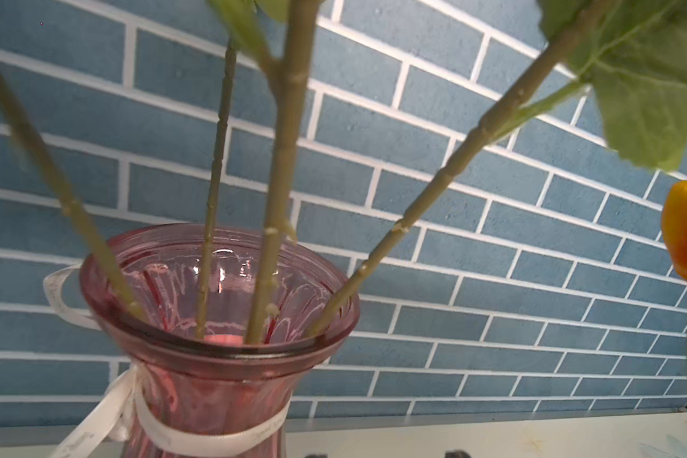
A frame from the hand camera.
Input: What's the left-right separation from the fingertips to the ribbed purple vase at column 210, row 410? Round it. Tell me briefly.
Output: 0.06 metres left, roughly.
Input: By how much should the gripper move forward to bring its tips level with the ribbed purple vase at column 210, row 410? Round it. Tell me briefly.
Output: Around 0.03 metres forward.
